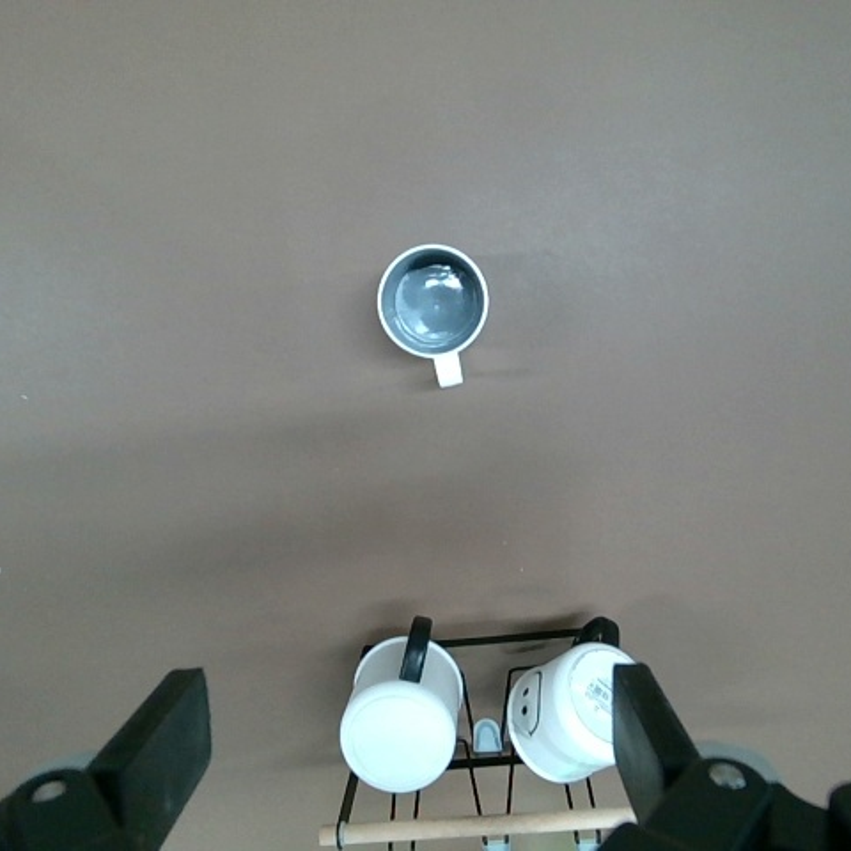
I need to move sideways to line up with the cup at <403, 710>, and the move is 2.5cm to the left.
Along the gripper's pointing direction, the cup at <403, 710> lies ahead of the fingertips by 31.8cm.
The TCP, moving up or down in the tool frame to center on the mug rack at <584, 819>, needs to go 24.5cm down.
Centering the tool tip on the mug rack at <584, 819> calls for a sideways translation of 10.2cm to the right.
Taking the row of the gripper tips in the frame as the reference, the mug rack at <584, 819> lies below it.
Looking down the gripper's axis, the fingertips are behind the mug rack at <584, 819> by 28.0cm.
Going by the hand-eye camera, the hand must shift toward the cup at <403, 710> down.
